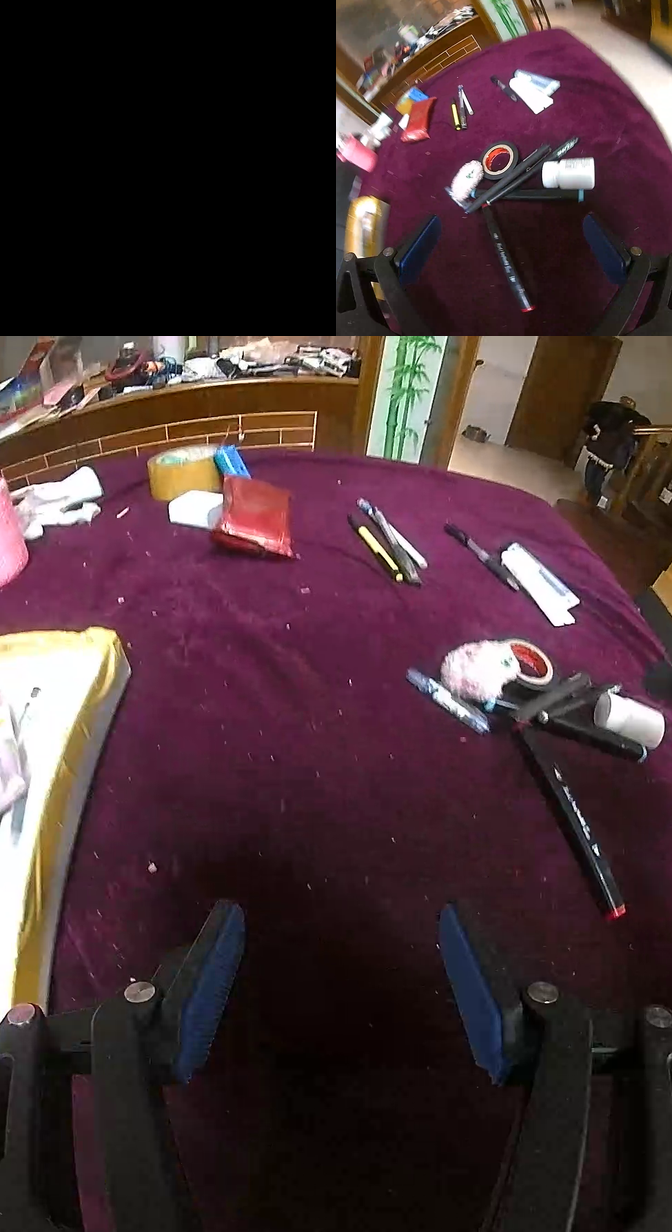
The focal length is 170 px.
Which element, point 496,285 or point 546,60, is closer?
point 496,285

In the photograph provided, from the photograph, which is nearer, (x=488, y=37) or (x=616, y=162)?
(x=616, y=162)

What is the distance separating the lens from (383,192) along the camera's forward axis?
1.216 feet

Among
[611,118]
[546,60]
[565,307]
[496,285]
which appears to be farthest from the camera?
[546,60]

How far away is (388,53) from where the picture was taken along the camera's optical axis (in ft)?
2.80

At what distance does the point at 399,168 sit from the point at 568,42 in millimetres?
552

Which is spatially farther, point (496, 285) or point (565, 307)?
point (496, 285)

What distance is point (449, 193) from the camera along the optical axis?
262 millimetres

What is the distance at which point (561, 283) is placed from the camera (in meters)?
0.15

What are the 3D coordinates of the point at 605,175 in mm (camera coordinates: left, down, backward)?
(-121, 8, -177)

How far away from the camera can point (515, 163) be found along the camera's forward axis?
223 mm

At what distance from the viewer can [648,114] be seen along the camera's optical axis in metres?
0.17

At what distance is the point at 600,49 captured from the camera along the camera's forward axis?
1228 mm

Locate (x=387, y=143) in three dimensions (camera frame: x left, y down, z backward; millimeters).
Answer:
(423, -86, -496)

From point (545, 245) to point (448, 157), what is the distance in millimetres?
232

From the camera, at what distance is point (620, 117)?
0.631ft

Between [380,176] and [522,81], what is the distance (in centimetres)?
47.1

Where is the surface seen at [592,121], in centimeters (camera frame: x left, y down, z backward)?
(-12.8, -6.7, -21.4)

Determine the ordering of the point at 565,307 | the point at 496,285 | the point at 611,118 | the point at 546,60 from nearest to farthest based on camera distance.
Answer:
the point at 565,307
the point at 496,285
the point at 611,118
the point at 546,60

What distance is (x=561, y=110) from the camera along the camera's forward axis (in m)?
0.25

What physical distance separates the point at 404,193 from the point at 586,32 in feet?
8.30

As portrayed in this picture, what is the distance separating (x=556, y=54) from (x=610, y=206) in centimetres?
35.4

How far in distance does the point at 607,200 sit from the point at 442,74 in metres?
0.65
